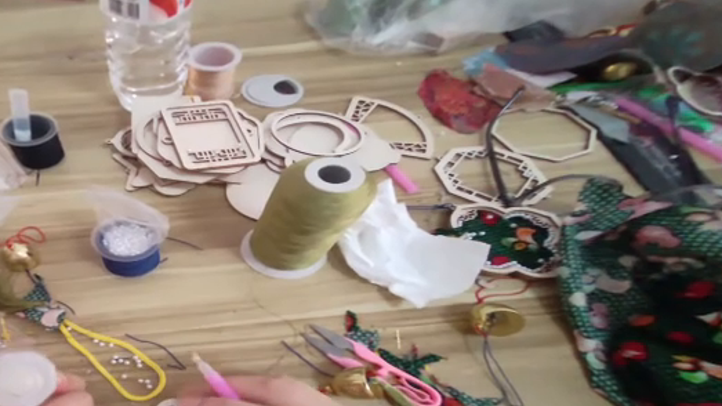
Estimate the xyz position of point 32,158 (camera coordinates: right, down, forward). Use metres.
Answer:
(-0.252, -0.064, 0.307)

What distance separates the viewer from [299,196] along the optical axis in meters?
0.254

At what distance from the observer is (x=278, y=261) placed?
0.311 m

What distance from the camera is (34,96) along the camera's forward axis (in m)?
0.371

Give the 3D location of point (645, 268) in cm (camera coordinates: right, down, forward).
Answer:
(18.2, 6.9, 42.1)

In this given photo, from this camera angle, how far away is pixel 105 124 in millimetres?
376

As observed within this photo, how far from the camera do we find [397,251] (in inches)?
14.09

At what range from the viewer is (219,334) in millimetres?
276

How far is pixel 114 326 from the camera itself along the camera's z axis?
9.90 inches

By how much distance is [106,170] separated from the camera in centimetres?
34.5

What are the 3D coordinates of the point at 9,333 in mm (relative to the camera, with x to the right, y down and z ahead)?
(-219, 108, 216)

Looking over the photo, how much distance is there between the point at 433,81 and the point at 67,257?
406 mm

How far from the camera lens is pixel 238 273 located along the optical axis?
31.8 cm

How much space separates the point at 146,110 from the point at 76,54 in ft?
0.568

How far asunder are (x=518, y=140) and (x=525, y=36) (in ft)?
0.604
